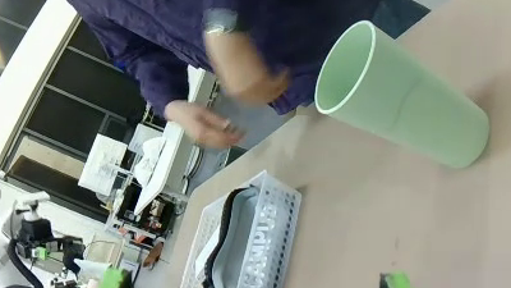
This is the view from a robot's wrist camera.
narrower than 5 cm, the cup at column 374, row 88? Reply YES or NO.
NO

